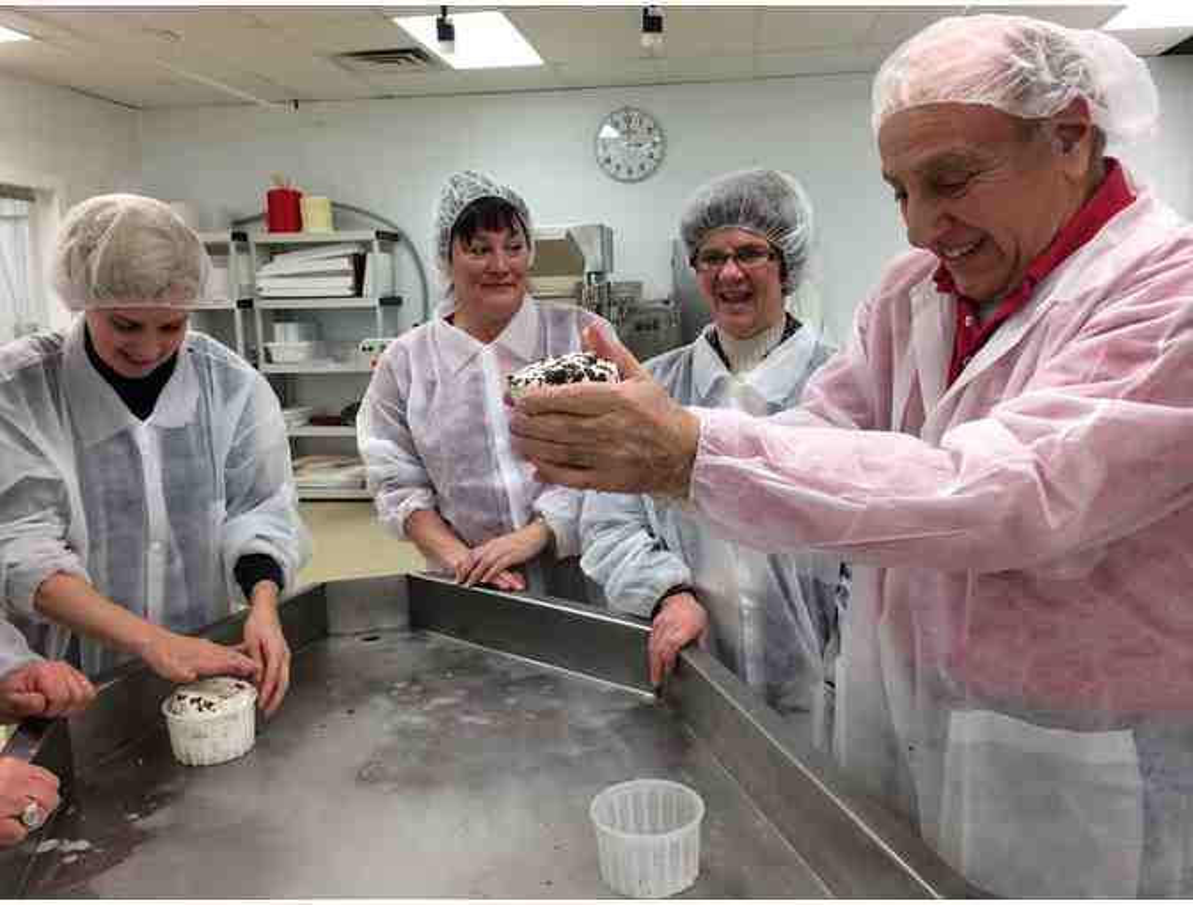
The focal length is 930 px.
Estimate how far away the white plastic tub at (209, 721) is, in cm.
127.9
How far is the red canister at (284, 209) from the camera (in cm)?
542.6
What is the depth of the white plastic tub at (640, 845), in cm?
97.3
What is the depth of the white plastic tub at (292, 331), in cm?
553.5
